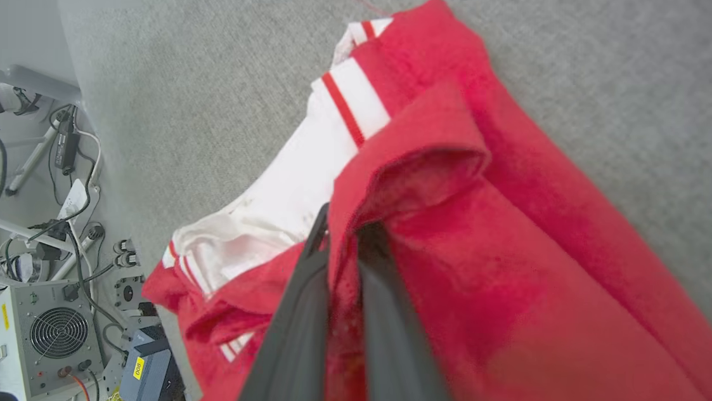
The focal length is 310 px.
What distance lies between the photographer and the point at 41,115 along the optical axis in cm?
104.6

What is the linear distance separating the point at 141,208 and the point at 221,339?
0.12 meters

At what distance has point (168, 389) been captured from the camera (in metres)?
0.45

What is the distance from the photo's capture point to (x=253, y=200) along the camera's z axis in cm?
14.5

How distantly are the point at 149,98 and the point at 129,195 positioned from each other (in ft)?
0.22

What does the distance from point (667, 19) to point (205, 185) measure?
0.20 meters

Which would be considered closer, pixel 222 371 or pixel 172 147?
pixel 222 371

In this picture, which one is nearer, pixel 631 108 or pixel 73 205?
pixel 631 108

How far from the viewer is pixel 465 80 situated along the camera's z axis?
0.11 meters

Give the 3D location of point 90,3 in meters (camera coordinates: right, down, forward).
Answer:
(-0.230, -0.171, 0.244)

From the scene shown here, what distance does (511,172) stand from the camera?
0.10 metres

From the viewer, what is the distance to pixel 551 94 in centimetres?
10.3

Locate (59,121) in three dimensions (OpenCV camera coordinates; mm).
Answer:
(-1019, -271, 975)

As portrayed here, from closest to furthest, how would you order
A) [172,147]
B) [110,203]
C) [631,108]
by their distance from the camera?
1. [631,108]
2. [172,147]
3. [110,203]

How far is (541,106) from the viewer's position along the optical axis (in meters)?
0.10

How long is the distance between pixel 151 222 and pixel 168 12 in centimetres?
13.8

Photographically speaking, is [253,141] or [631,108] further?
[253,141]

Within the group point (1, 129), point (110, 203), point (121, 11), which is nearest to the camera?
point (121, 11)

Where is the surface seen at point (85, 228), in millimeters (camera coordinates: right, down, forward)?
(-784, 83, 844)

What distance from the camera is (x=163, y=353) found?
44.6 cm

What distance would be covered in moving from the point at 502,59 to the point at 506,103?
0.02 m

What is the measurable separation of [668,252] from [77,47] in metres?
0.41

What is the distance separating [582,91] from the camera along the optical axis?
10.0 cm
